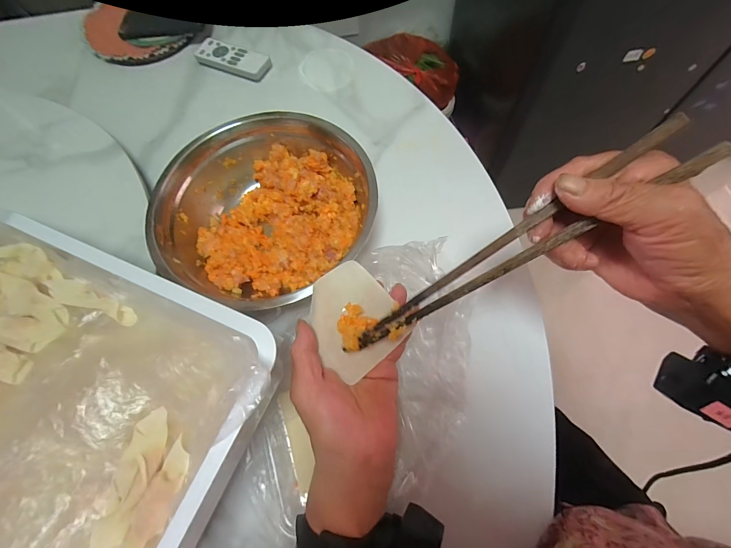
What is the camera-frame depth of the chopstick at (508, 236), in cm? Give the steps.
Edge pixels: (359, 342), (686, 114)
True size across the view ≈ 26.1 cm
Size in pixels = √((686 − 359)² + (342 − 114)²) = 399 px
Focal length ≈ 340 px
Depth = focal length × true size / size in pixels = 340 × 26.1 / 399 = 22.2 cm
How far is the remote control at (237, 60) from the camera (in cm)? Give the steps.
Edge pixels: (197, 48), (269, 71)
True size across the view ≈ 11.4 cm
Size in pixels = √((269 − 197)² + (71 − 48)²) = 76 px
Depth = focal length × true size / size in pixels = 340 × 11.4 / 76 = 51.0 cm
